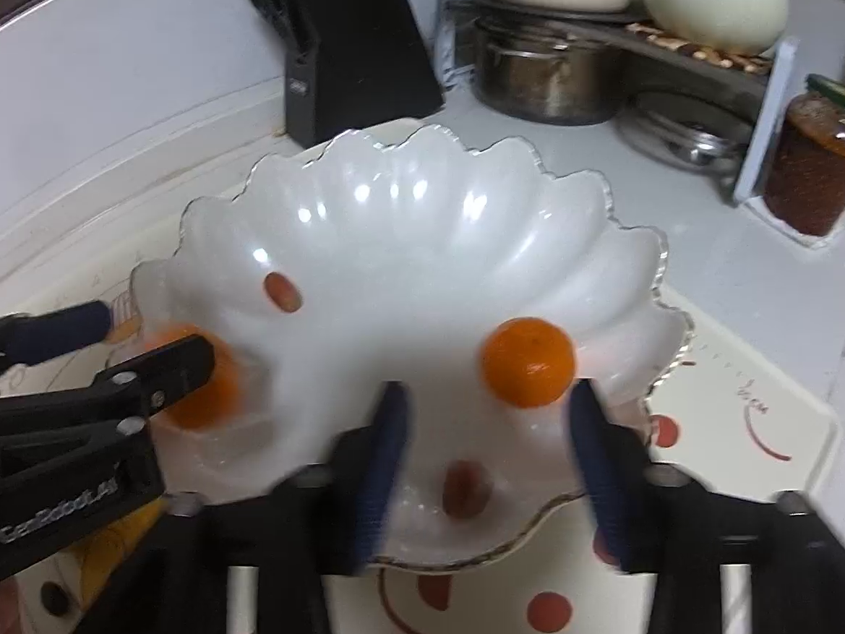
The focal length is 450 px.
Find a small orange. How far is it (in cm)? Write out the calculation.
Location: (526, 358)
Edges: (480, 362), (575, 362)
Apparent size = 575 - 480 = 95 px
Real size ~ 4.5 cm
Distance = focal length * real size / apparent size = 450 * 4.5 / 95 = 21.3 cm
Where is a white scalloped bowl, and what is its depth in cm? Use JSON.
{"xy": [410, 248], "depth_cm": 30.4}
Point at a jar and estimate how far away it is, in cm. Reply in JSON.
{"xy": [828, 147], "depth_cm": 30.0}
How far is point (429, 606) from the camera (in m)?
0.151
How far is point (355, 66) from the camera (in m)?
0.391
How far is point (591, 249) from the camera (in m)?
0.261
